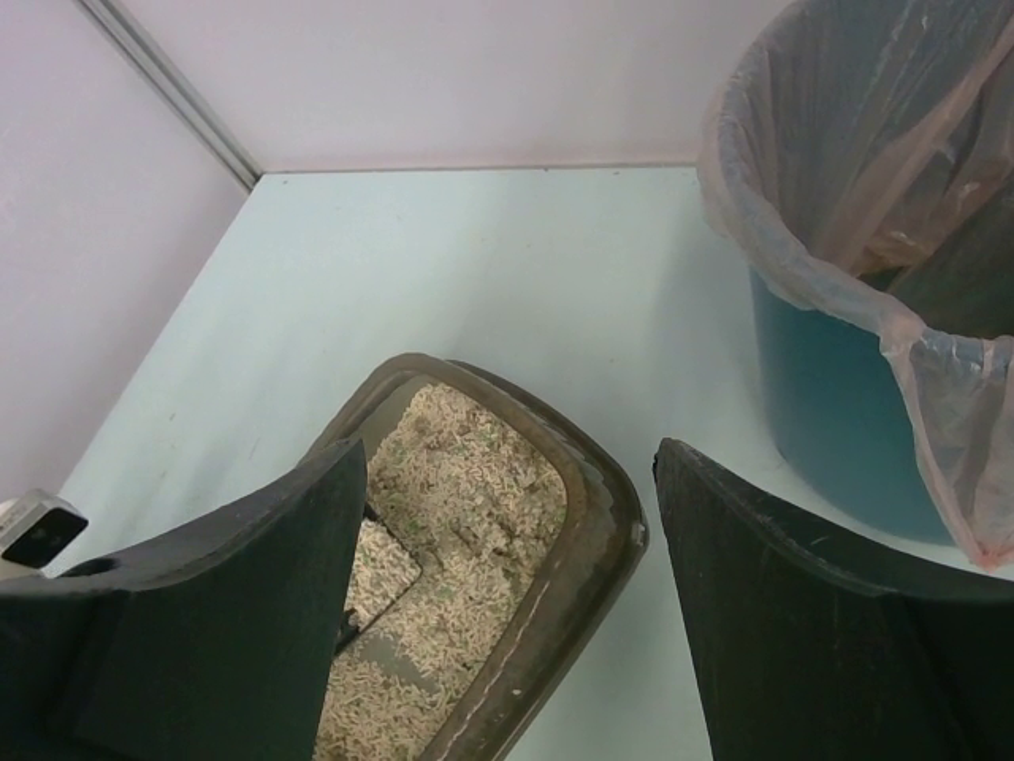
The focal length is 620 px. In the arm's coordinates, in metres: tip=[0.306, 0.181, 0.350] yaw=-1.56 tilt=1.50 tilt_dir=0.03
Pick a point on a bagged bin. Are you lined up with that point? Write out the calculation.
Bagged bin: at (857, 165)
Where the gripper would land if it went straight down: (683, 678)
Error right in the picture ≈ 0.153 m
Error up in the picture ≈ 0.218 m
Picture right, in the arm's axes = (cos(yaw), sin(yaw)) = (cos(-1.56), sin(-1.56)) = (0.011, -1.000)
Picture up, in the arm's axes = (-sin(yaw), cos(yaw)) = (1.000, 0.011)
Move = error right × picture right + error up × picture up = 0.153 × (0.011, -1.000) + 0.218 × (1.000, 0.011) = (0.220, -0.151) m
New position = tip + move = (0.306, 0.181) + (0.220, -0.151) = (0.526, 0.030) m
Distance to move = √(0.220² + (-0.151)²) = 0.267 m
Lined up (within 0.02 m)? 0.267 ≥ 0.02, so no
